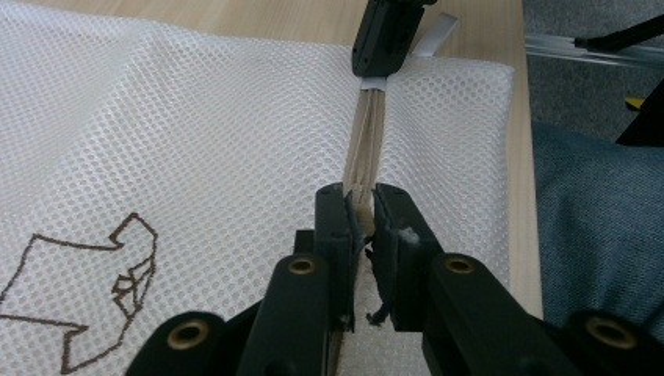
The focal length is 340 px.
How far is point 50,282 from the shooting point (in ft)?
0.450

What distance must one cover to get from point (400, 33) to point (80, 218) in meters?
0.169

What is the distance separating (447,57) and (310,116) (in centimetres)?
9.0

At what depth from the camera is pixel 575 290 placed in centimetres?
19.0

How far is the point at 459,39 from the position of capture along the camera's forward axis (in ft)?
0.661

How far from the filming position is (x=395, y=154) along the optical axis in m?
0.155

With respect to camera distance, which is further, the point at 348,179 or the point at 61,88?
the point at 61,88

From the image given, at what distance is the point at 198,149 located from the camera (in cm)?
16.5

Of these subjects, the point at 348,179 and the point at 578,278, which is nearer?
the point at 348,179

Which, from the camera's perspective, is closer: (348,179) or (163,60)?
(348,179)

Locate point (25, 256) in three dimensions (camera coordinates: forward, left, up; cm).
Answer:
(14.2, 12.8, -2.9)

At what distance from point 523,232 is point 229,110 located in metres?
0.151

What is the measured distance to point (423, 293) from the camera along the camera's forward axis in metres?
0.072

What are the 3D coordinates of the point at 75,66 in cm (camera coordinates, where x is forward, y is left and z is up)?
(19.3, 14.6, 7.0)

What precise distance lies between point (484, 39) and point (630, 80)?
1004 millimetres

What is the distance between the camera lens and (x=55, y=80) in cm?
18.9

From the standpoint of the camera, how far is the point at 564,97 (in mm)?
869

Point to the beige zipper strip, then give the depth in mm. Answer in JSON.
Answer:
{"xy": [365, 148], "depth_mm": 161}

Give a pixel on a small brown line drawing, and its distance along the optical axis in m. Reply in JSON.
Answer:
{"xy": [85, 295], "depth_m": 0.135}
